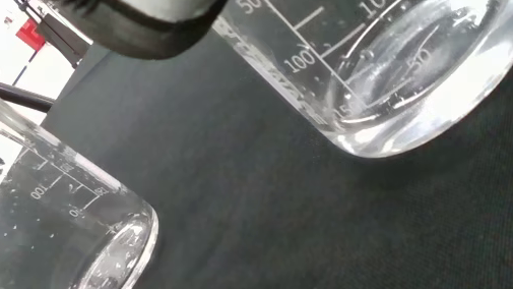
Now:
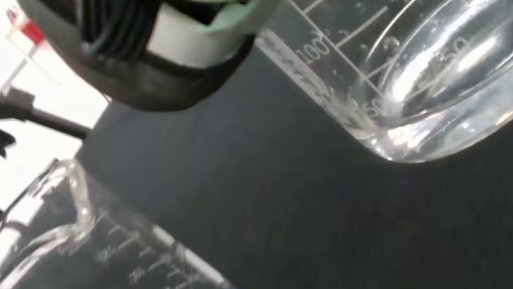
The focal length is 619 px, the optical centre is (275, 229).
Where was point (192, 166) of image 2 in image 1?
[130, 107]
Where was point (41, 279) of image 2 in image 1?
out of view
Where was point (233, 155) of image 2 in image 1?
[164, 88]
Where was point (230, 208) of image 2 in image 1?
[155, 135]
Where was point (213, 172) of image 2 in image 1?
[146, 108]
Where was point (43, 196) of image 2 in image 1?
out of view
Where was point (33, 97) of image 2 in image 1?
out of view
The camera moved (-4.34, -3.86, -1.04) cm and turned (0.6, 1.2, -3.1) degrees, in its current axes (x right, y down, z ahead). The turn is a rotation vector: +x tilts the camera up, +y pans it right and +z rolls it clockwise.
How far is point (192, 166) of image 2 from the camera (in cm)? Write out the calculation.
Same point in image 1: (130, 107)
Lens distortion: small
Without the rotation = (130, 107) rotated by (-0.6, -1.2, 3.1) degrees = (123, 105)
Shift in x = 123 - 192 = -69 px
Pixels from centre = 123 - 275 = -152 px
Depth = (focal length × move right - pixels from centre × move ahead) / shift = (619 × (-4.34) - (-152) × (-1.04)) / (-69) = (-2686.46 - 158.08) / (-69) = -2844.54 / (-69) = 41.2 cm
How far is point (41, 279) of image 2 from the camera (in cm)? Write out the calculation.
Same point in image 1: out of view, so can't triangulate
Depth ≈ 20.4 cm
